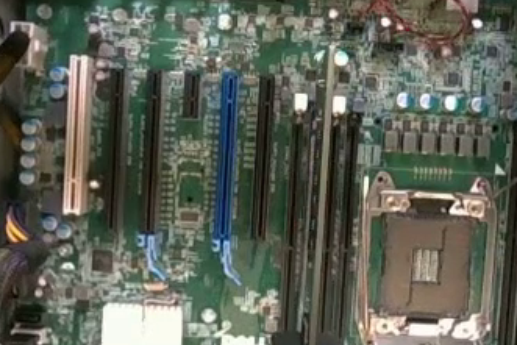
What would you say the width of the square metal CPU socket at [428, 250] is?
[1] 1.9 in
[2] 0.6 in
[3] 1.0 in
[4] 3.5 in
1
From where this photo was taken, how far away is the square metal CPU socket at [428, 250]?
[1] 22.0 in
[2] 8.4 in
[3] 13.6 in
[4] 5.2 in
3
